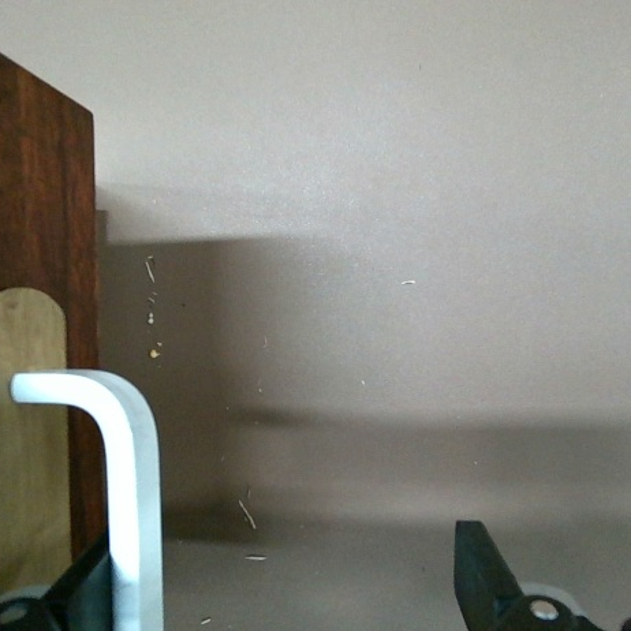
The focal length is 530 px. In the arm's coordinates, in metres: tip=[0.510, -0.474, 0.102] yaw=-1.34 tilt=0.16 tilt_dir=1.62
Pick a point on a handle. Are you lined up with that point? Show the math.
Handle: at (120, 413)
Spot straight below the gripper: (345, 442)
Gap right in the picture ~ -0.033 m
Gap up in the picture ~ 0.046 m
Picture right, in the arm's axes = (cos(yaw), sin(yaw)) = (cos(-1.34), sin(-1.34)) = (0.229, -0.973)
Picture up, in the arm's axes = (-sin(yaw), cos(yaw)) = (0.973, 0.229)
Move = gap right * picture right + gap up * picture up = -0.033 * (0.229, -0.973) + 0.046 * (0.973, 0.229) = (0.037, 0.043) m
Target = tip + move = (0.510, -0.474) + (0.037, 0.043) = (0.547, -0.431) m
Distance to move = sqrt(0.037**2 + 0.043**2) = 0.057 m
Lined up (within 0.02 m)? 0.057 >= 0.02, so no
